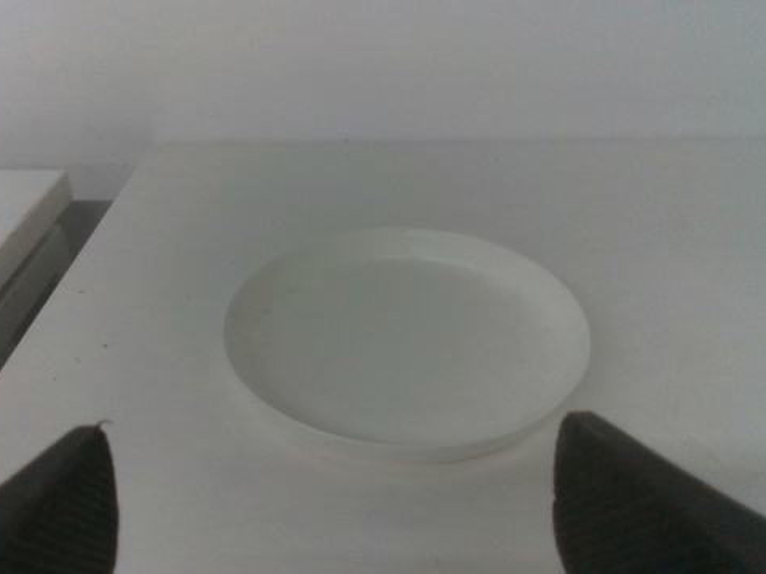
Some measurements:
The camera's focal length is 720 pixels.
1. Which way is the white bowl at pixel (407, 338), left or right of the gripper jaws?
Right.
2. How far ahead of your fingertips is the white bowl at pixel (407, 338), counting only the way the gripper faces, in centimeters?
Approx. 25.1 centimeters.
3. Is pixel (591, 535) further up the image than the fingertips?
No.
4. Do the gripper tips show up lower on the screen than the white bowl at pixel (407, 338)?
Yes.
